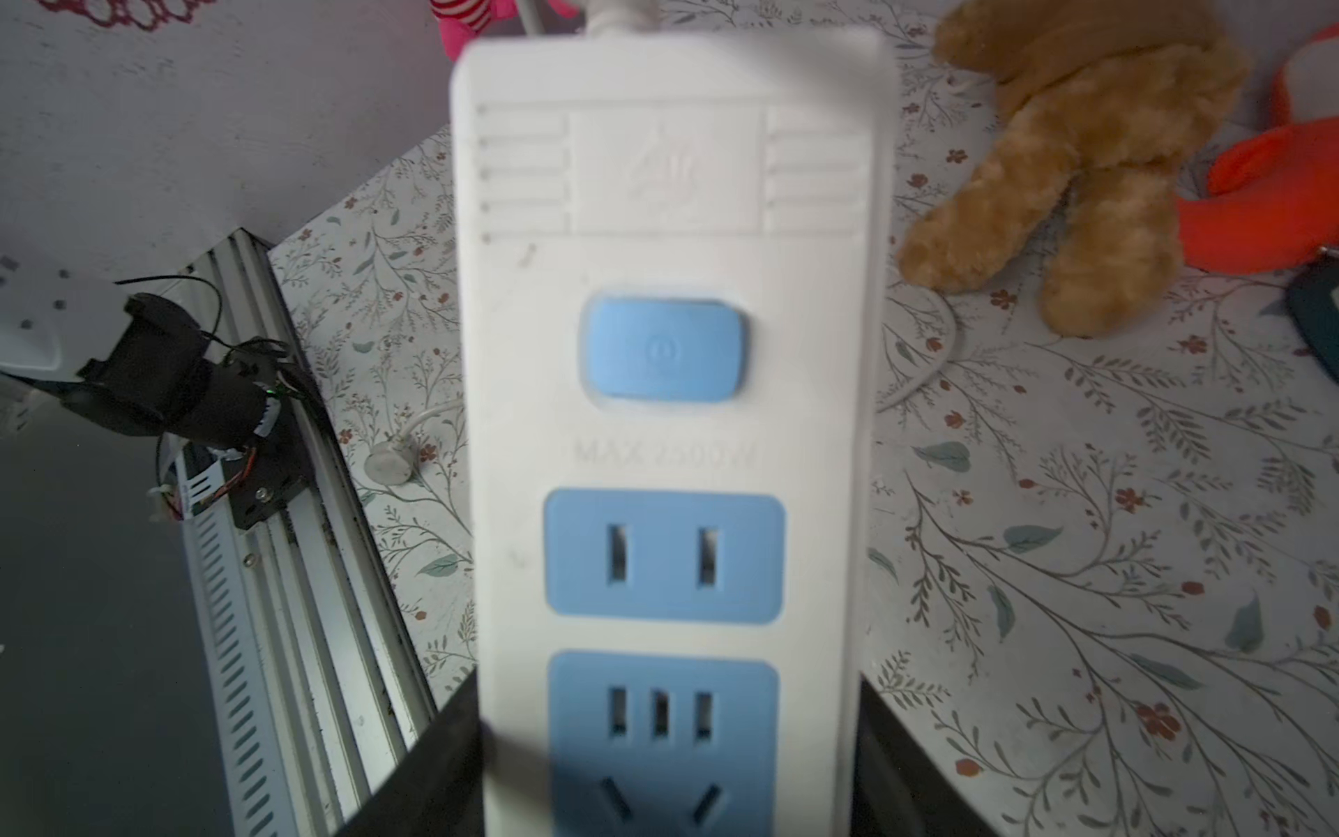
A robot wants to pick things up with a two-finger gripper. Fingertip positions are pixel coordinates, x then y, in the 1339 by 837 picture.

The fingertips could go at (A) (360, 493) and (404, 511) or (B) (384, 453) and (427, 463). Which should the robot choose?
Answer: B

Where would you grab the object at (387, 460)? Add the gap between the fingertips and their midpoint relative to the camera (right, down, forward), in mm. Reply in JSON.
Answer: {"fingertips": [[373, 501], [404, 415]], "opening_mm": 71, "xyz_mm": [-232, 37, 394]}

